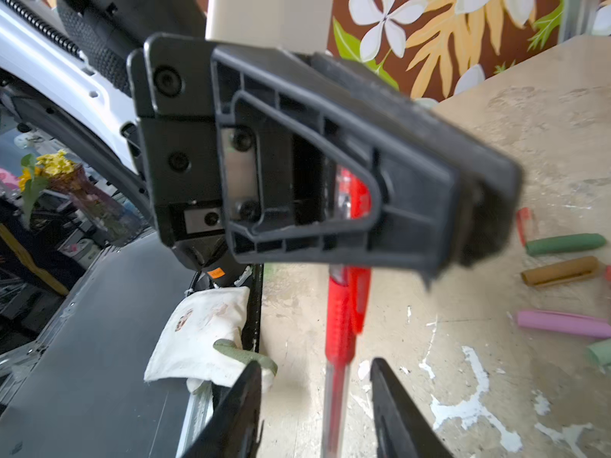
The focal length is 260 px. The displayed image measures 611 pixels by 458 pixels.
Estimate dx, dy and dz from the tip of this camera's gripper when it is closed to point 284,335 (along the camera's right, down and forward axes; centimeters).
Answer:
(-2.9, 7.5, 23.1)

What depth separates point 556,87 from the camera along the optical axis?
415 mm

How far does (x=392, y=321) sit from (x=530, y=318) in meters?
0.118

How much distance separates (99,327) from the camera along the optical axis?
0.526 metres

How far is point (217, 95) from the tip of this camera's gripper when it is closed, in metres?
0.094

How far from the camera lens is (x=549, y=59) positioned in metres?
0.478

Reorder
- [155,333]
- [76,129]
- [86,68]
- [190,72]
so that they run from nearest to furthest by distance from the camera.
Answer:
[190,72], [86,68], [76,129], [155,333]

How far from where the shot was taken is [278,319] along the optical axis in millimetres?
348

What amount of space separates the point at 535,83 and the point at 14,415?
3.483ft

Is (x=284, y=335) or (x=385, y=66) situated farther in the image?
(x=385, y=66)

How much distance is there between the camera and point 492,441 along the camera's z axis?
0.185 metres

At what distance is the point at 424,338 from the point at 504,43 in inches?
24.74

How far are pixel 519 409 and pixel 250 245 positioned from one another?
0.240 metres

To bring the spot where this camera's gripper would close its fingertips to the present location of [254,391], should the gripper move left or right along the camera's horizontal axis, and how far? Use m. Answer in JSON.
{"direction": "left", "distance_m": 0.019}

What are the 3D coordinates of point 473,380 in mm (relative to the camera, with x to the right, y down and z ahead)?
(142, 119, 213)

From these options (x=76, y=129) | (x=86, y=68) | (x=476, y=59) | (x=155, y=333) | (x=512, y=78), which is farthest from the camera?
(x=476, y=59)

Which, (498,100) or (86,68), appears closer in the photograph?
(86,68)

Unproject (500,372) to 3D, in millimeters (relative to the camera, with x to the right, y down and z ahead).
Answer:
(162, 111, 209)

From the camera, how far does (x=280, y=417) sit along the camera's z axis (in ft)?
0.867

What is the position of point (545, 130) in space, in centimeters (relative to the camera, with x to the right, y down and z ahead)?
(34.9, -13.3, 36.3)

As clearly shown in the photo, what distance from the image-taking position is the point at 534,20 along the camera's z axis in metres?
0.515

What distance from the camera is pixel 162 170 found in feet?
0.294

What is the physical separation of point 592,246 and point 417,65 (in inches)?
18.25

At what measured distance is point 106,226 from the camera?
745 mm

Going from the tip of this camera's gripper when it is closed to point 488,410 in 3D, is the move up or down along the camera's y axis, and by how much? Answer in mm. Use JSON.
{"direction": "down", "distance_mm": 82}

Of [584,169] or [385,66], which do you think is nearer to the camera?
[584,169]

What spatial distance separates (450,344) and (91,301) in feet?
2.443
